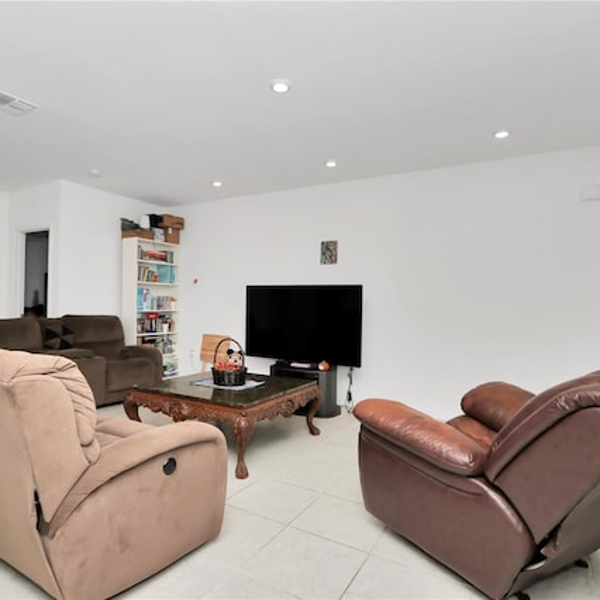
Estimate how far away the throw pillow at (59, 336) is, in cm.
434.8
